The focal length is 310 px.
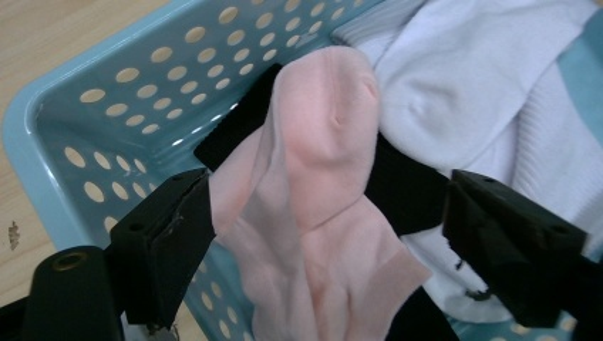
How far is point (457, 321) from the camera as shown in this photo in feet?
0.571

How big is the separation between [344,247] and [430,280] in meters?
0.059

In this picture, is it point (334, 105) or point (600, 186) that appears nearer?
point (334, 105)

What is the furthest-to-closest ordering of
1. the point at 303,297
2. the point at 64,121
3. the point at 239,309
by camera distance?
1. the point at 239,309
2. the point at 303,297
3. the point at 64,121

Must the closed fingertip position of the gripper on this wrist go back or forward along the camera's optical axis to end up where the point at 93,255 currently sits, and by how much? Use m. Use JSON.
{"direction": "back", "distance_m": 0.050}

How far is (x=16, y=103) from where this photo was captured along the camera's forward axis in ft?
0.330

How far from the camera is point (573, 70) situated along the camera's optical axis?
0.196 metres

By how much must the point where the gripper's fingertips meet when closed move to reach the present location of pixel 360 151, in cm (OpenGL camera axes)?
(1.9, 1.7, -3.7)

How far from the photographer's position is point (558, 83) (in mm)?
179

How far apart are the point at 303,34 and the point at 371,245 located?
0.387 ft

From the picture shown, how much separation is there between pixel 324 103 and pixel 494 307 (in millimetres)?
146

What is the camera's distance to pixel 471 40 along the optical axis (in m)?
0.164

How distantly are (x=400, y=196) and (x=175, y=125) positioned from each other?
0.423 ft

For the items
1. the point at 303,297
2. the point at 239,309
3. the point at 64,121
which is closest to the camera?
the point at 64,121

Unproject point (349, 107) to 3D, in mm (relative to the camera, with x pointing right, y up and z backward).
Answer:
(23, 31, -150)

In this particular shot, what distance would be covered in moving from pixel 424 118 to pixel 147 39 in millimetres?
132

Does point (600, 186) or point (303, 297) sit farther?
point (600, 186)

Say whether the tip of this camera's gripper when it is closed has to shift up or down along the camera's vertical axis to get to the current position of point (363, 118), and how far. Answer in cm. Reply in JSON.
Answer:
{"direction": "up", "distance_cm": 3.2}

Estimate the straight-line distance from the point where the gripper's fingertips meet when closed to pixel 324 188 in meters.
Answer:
0.046

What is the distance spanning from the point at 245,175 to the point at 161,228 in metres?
0.094

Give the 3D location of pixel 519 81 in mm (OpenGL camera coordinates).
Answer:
(118, 48, -165)

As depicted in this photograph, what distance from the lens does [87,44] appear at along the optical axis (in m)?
0.188

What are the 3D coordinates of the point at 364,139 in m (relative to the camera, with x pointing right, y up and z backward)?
(0.031, 0.015, -0.150)

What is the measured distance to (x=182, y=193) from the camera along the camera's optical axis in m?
0.080

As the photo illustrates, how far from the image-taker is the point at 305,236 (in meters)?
0.161

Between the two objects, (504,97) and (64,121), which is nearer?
(64,121)

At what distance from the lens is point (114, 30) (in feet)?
0.622
